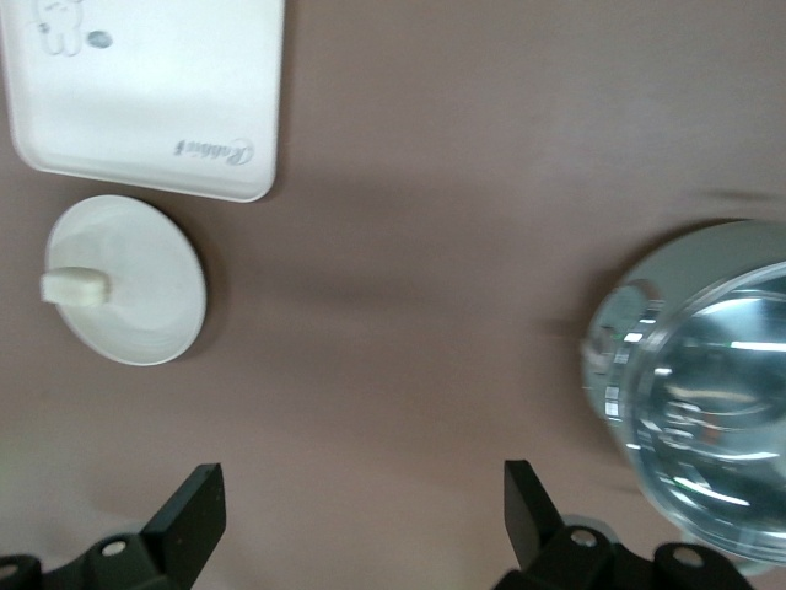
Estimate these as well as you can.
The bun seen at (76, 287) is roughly 5 cm across.
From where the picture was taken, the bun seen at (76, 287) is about 53 cm away.
